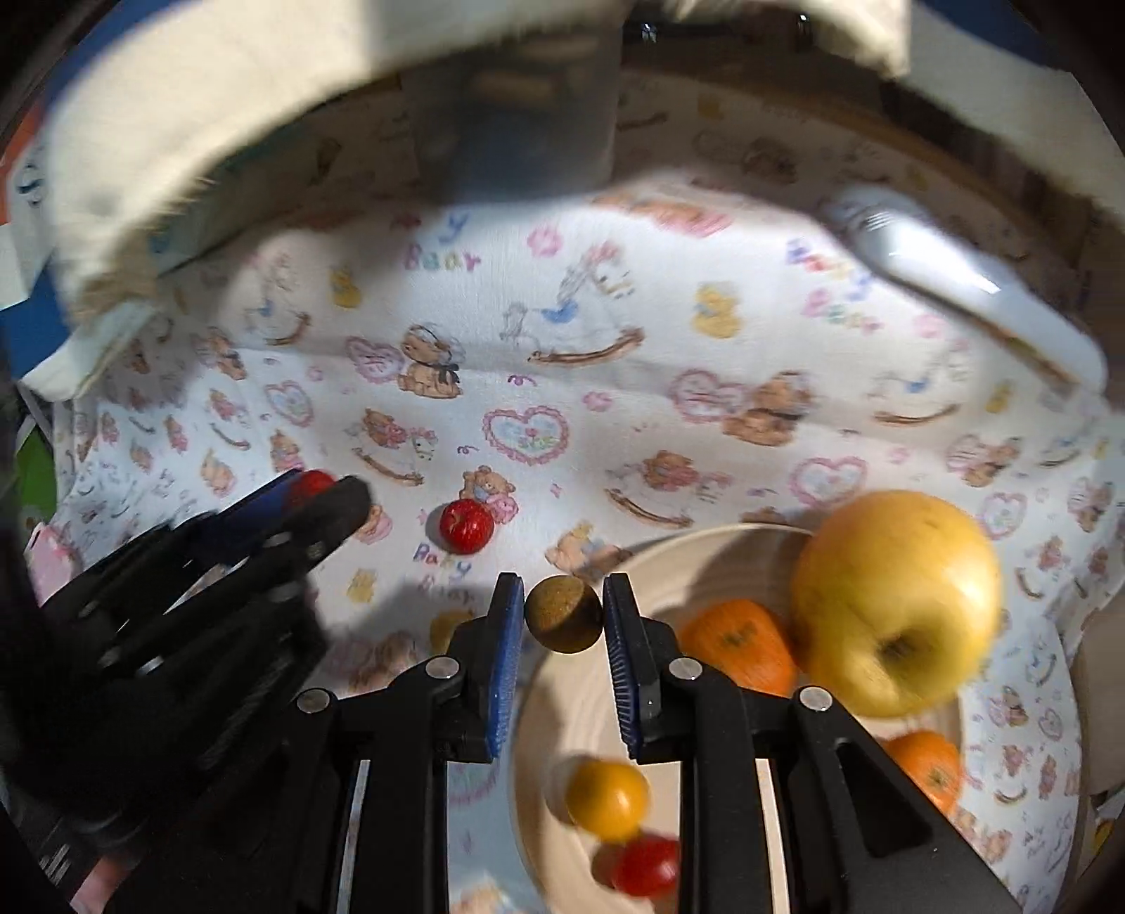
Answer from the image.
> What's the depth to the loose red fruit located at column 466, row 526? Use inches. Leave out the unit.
7.5
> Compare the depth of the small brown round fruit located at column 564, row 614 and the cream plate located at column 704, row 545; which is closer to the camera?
small brown round fruit
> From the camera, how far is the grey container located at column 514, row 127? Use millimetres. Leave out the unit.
105
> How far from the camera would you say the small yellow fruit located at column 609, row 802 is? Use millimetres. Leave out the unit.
106
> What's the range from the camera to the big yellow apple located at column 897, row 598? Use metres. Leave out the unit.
0.096
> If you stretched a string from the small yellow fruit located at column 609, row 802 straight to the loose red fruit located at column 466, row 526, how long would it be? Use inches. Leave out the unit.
5.1
